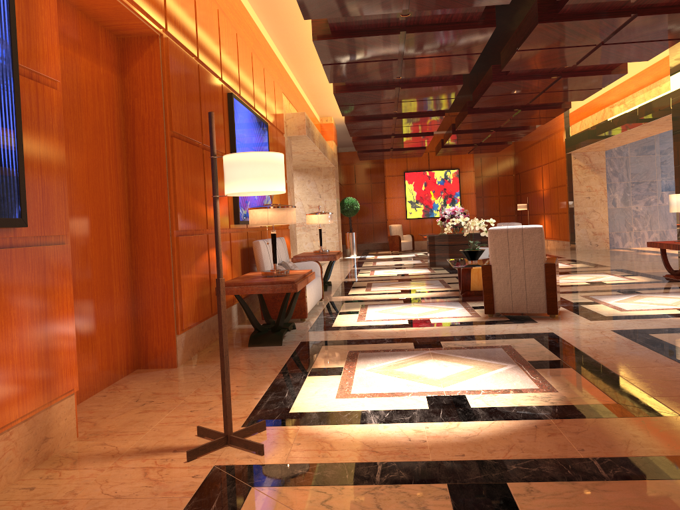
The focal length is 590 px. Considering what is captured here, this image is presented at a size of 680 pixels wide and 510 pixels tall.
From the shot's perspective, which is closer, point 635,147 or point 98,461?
point 98,461

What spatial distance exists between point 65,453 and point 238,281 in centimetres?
253

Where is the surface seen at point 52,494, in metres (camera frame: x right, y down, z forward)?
(-1.21, 1.10, 2.47)

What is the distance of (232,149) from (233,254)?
3.79 ft

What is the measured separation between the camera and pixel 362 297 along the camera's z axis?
8542mm

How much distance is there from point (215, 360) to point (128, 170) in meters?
1.70

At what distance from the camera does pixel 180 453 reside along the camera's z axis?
2.85m

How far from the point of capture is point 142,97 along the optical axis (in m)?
4.66

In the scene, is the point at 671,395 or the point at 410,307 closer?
the point at 671,395

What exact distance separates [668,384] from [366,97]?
7678 mm

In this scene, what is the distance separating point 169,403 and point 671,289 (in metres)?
6.69

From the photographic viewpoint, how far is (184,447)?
2927 mm

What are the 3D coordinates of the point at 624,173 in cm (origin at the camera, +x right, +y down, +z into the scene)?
(795, -161, 1644)

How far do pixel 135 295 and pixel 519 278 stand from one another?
3743 millimetres

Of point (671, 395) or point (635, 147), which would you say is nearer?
point (671, 395)

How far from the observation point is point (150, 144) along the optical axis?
4657mm

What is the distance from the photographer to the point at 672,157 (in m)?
16.6

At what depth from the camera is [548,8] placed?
683cm

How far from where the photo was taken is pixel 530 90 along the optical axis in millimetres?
10491

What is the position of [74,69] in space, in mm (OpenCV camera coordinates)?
(-1785, -1088, 3950)

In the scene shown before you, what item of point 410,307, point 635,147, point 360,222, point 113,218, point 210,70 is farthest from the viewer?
point 360,222

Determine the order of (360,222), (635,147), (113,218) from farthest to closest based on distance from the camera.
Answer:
(360,222) > (635,147) > (113,218)

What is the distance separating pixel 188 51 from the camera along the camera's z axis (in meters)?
5.27
